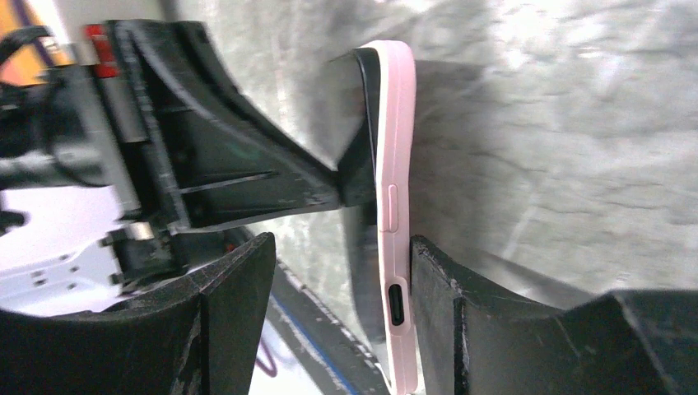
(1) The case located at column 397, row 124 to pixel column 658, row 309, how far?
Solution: ~10 centimeters
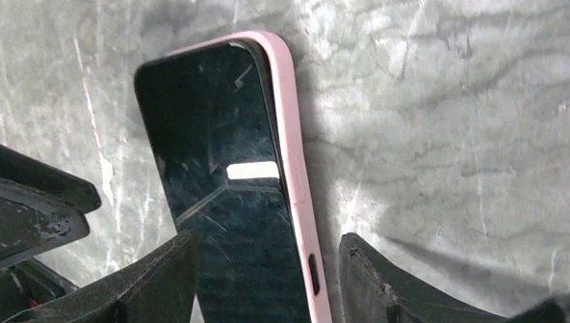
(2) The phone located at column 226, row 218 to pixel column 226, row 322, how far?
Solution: ~6 centimeters
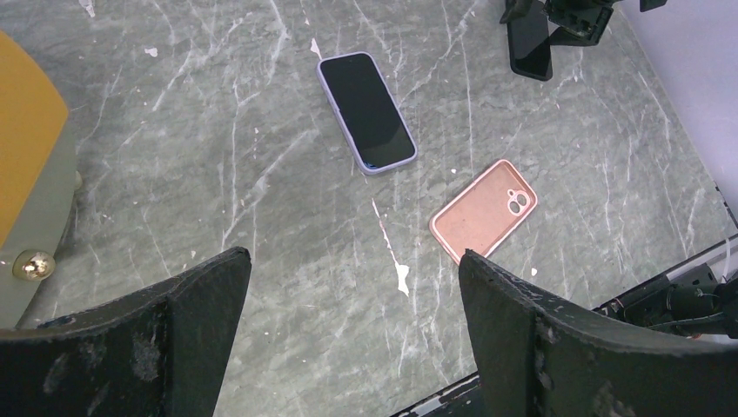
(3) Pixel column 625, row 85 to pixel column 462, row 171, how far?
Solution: ~38 centimeters
